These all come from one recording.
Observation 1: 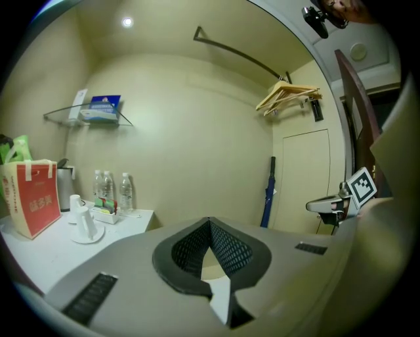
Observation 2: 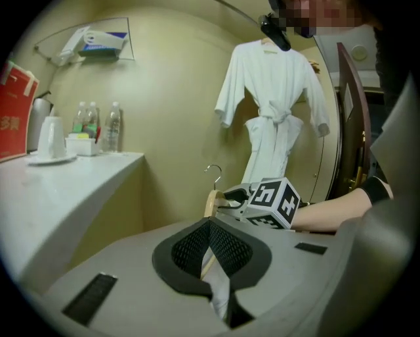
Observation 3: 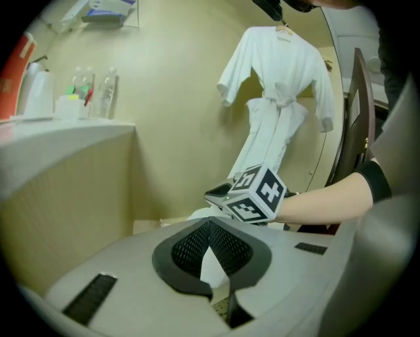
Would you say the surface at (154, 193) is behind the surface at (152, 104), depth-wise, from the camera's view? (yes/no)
Yes

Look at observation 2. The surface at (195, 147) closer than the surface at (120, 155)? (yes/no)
No

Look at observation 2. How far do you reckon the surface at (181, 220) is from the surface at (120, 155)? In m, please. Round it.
About 0.50 m

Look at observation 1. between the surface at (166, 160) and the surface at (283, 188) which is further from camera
The surface at (283, 188)

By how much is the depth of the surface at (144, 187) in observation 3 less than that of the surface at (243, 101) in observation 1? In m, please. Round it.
0.23 m

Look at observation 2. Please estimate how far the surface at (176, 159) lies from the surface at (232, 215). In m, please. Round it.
About 0.38 m

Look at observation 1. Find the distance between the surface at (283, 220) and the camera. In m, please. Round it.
About 0.64 m

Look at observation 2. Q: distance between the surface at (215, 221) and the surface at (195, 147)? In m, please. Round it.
About 0.47 m

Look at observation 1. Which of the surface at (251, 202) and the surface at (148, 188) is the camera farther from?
The surface at (251, 202)

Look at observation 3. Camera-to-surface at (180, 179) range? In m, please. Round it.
About 0.56 m

